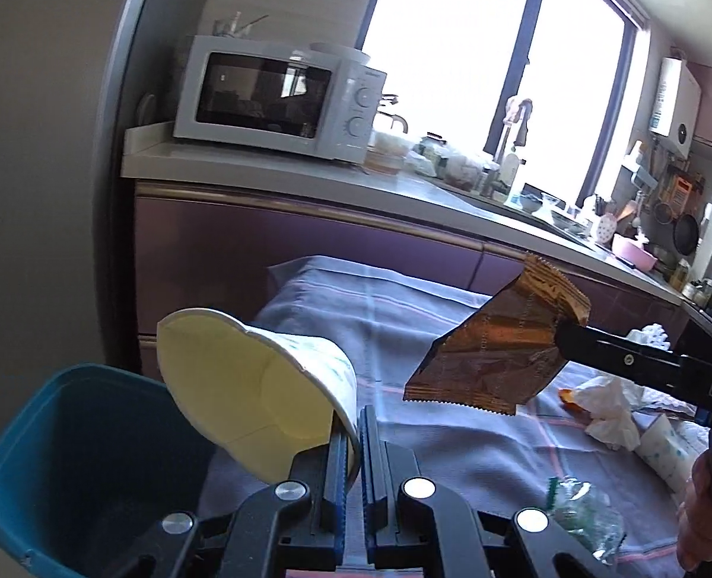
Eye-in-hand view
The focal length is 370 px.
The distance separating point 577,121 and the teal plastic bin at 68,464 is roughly 210.9 centimetres.
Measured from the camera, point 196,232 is 60.5 centimetres away.
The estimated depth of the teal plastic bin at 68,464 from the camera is 24.7 centimetres.
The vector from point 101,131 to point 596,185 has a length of 209.4 centimetres.
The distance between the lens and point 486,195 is 127.6 centimetres.
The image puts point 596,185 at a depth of 162.0 centimetres.
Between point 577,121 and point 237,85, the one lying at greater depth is point 577,121.
